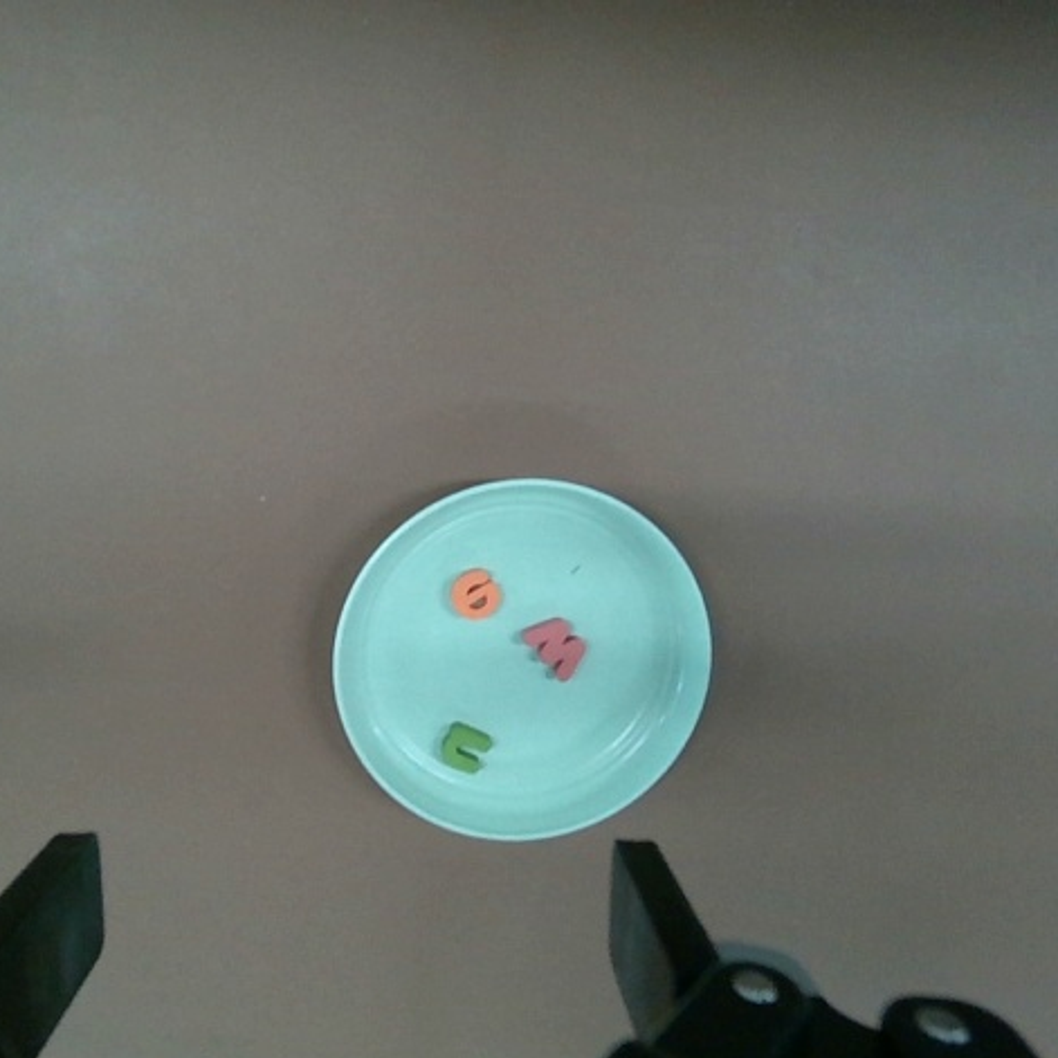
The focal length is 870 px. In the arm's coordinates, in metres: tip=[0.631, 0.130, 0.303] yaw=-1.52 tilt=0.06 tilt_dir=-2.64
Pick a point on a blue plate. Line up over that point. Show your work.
Blue plate: at (582, 742)
Where the gripper would land: (379, 566)
Error right in the image: about 0.112 m
Error up in the image: about -0.107 m
Image right, in the arm's axes = (cos(yaw), sin(yaw)) = (cos(-1.52), sin(-1.52)) = (0.051, -0.999)
Image up, in the arm's axes = (-sin(yaw), cos(yaw)) = (0.999, 0.051)
Move = error right * image right + error up * image up = 0.112 * (0.051, -0.999) + (-0.107) * (0.999, 0.051) = (-0.101, -0.117) m
Goal = tip + move = (0.631, 0.130) + (-0.101, -0.117) = (0.530, 0.013) m
Distance to move = sqrt((-0.101)^2 + (-0.117)^2) = 0.155 m
Lined up before moving (within 0.02 m)? 0.155 >= 0.02, so no
